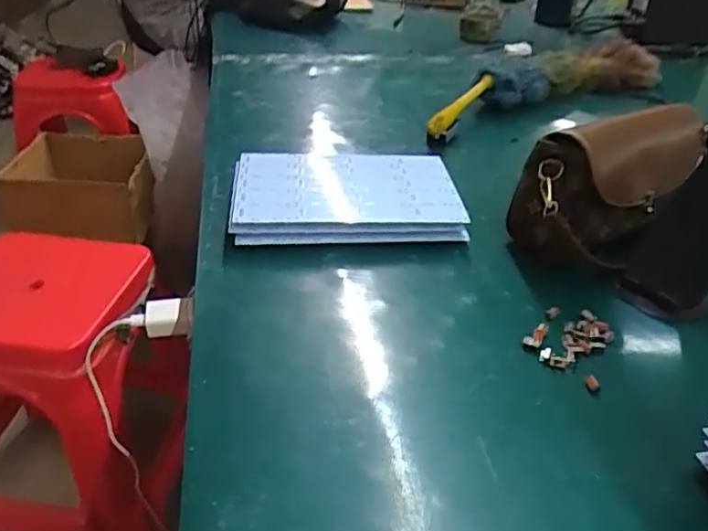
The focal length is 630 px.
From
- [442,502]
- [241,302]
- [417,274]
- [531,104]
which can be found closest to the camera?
[442,502]

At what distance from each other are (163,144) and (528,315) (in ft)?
3.958

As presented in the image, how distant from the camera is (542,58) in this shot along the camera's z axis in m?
1.026

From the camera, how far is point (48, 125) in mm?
1834

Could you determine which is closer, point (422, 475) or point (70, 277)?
point (422, 475)

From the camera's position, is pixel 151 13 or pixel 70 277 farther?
pixel 151 13

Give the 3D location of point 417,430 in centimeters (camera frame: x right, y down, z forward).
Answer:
(4.5, 11.8, 44.4)

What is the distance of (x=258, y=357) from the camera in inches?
19.40

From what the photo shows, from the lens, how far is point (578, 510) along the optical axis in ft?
1.295

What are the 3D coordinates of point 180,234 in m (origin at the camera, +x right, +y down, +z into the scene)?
(-0.418, -0.074, 1.523)

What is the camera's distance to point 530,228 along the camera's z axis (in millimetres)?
616

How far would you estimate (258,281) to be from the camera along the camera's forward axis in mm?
583

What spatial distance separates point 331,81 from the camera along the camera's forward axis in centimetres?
114.0

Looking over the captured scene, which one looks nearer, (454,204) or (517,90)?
(454,204)

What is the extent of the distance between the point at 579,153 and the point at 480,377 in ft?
0.760

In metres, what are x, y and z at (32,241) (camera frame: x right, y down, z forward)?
(-0.511, -0.037, 1.006)

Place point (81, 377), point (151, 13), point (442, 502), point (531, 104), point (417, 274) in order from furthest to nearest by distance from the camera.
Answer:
point (151, 13) → point (531, 104) → point (81, 377) → point (417, 274) → point (442, 502)

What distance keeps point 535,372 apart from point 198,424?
263 millimetres

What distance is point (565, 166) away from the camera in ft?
1.916

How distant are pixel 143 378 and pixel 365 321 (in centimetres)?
81.6

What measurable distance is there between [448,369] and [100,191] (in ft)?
3.862

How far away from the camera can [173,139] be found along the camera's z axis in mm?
1510

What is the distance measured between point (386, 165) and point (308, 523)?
1.533 ft
